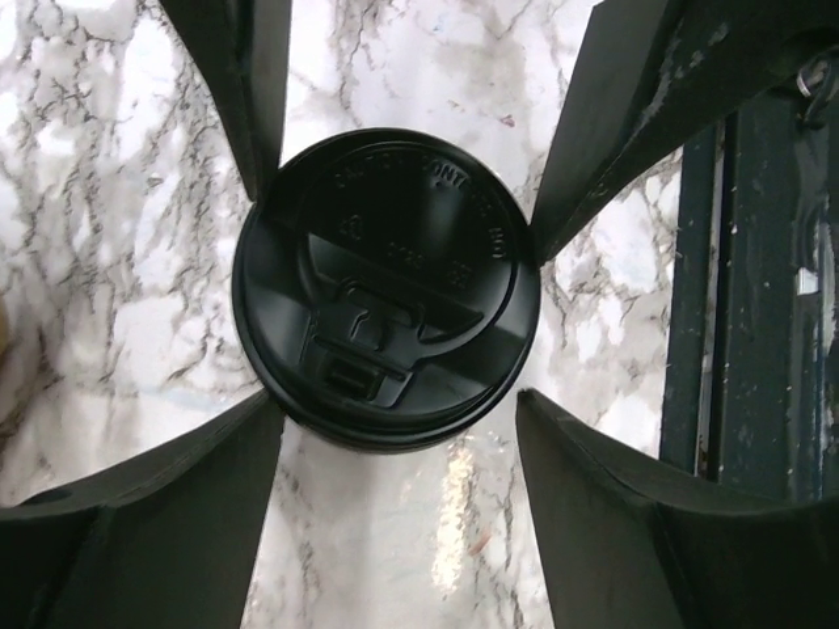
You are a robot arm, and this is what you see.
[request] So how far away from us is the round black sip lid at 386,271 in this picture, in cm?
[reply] It's about 12.4 centimeters away.
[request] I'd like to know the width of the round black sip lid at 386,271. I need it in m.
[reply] Best guess: 0.076 meters.
